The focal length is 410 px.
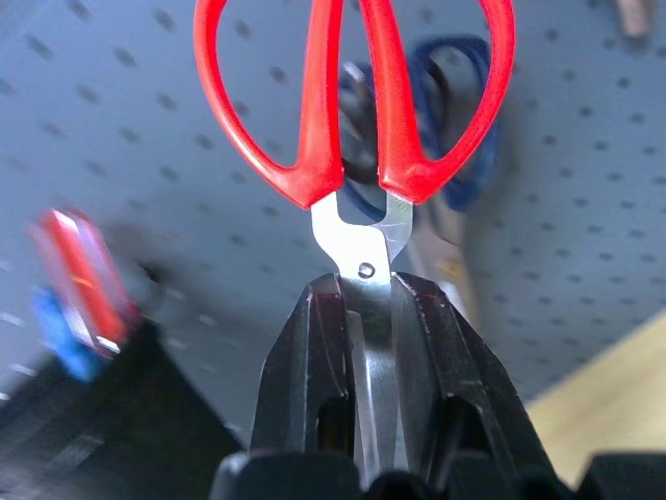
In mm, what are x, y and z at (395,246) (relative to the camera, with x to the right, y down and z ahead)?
(16, -1, 101)

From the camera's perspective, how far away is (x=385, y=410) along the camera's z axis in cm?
9.7

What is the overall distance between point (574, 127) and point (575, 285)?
0.11 metres

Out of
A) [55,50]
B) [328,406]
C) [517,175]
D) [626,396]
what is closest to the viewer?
[328,406]

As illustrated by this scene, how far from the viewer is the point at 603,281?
27.9 cm

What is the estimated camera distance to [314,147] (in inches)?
3.70

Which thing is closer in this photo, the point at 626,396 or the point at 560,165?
the point at 560,165

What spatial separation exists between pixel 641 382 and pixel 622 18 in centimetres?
23.0

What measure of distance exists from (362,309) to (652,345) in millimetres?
295

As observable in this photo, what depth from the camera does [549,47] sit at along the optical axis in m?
0.20

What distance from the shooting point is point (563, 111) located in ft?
0.72

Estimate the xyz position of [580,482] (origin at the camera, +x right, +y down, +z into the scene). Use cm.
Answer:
(3.3, 3.1, 5.3)

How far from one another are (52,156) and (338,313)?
0.613 feet

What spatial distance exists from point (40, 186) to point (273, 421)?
20.2cm

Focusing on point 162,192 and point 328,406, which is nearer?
point 328,406

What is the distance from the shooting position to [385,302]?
0.326ft

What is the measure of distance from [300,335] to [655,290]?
1.051 ft

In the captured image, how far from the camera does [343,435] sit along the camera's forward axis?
64 mm

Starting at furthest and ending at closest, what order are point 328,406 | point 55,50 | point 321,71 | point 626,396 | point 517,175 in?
point 626,396 → point 517,175 → point 55,50 → point 321,71 → point 328,406

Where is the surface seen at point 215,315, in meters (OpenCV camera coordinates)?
(-0.069, 0.038, 0.243)

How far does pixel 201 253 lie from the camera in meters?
0.23

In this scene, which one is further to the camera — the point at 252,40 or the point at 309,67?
the point at 252,40

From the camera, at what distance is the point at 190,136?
0.648ft
